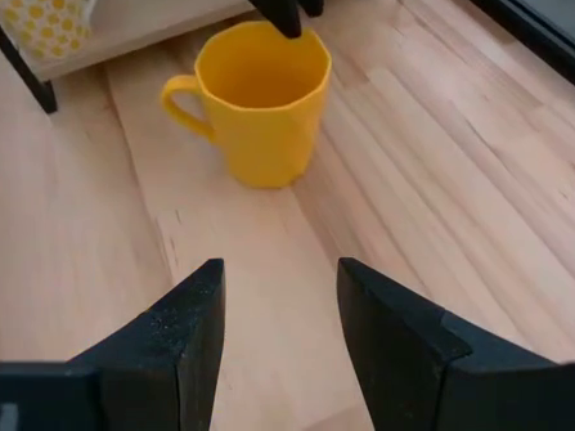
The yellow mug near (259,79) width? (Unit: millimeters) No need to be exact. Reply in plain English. To fit around the yellow mug near (259,79), the fingers should spread 101 mm.
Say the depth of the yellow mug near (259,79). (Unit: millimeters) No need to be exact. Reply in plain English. The estimated depth of the yellow mug near (259,79) from the camera is 317 mm.
